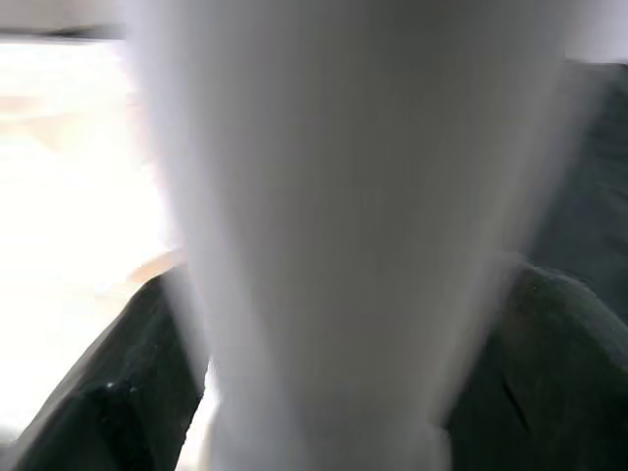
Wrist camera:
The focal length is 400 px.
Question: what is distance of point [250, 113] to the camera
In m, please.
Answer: Approximately 0.043 m.

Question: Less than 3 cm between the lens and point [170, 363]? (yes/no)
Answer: No

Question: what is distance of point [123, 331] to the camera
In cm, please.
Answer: It's about 6.2 cm away.

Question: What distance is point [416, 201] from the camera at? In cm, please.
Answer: Point [416, 201] sits about 4.8 cm away.

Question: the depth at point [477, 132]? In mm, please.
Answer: Approximately 44 mm.

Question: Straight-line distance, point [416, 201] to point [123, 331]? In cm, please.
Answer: Just about 4.9 cm.

